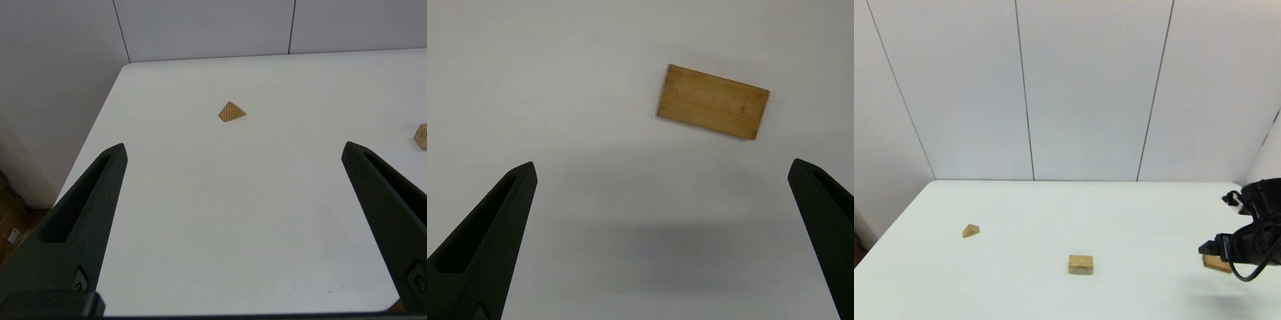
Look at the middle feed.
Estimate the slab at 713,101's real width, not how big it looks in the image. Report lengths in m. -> 0.032 m
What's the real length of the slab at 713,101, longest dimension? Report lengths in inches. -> 2.6 in
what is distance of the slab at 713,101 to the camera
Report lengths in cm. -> 20.5 cm
